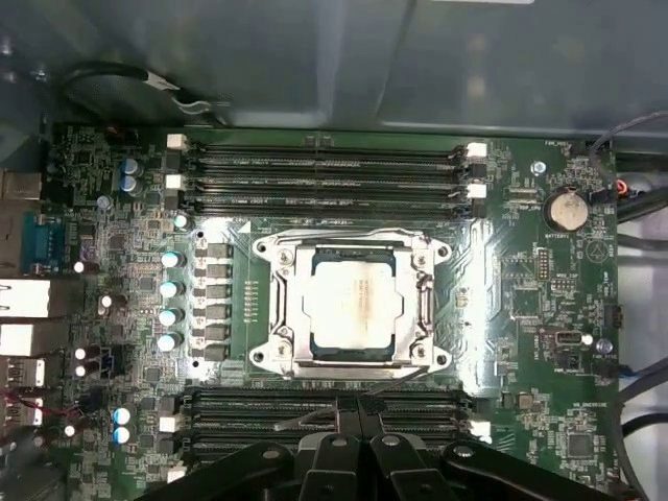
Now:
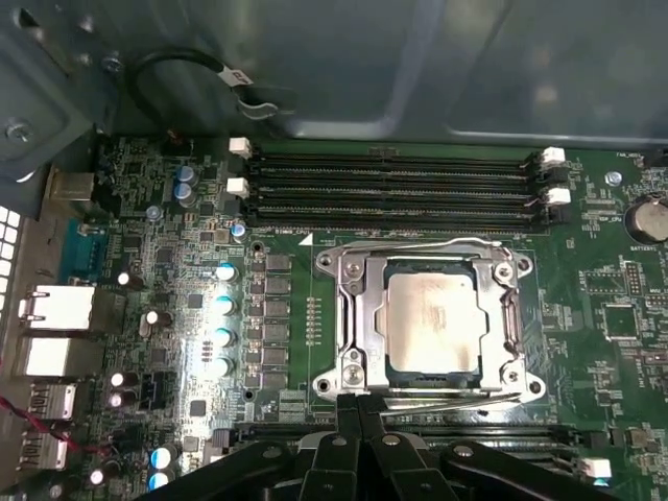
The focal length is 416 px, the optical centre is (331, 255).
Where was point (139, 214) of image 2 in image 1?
[91, 203]
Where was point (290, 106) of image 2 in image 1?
[226, 100]
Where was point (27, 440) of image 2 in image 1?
[9, 403]
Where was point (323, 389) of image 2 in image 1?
[258, 360]
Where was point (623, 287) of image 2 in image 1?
[533, 272]
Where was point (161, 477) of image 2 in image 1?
[123, 431]
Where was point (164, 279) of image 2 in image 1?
[118, 263]
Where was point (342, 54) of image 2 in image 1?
[260, 65]
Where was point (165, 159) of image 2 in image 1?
[112, 148]
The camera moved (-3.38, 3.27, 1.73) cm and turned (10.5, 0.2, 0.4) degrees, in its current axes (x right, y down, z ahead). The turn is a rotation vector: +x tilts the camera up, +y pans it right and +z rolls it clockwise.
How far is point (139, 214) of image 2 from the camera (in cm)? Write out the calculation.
Match in image 1: (91, 203)
Lens distortion: small
With the camera's turn undone = (91, 203) rotated by (-10.5, -0.2, -0.4) degrees = (90, 281)
Parallax in y = 281 - 214 = 67 px
Pixels from centre = 281 - 255 = 26 px
Depth = (focal length * move down - pixels from centre * move ahead) / parallax = (416 * 3.27 - 26 * 1.73) / 67 = (1360.32 - 44.98) / 67 = 1315.34 / 67 = 19.6 cm
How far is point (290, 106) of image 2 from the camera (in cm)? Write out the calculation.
Match in image 1: (226, 100)
Lens distortion: small
With the camera's turn undone = (226, 100) rotated by (-10.5, -0.2, -0.4) degrees = (229, 183)
Parallax in y = 183 - 106 = 77 px
Pixels from centre = 183 - 255 = -72 px
Depth = (focal length * move down - pixels from centre * move ahead) / parallax = (416 * 3.27 - (-72) * 1.73) / 77 = (1360.32 - (-124.56)) / 77 = 1484.88 / 77 = 19.3 cm
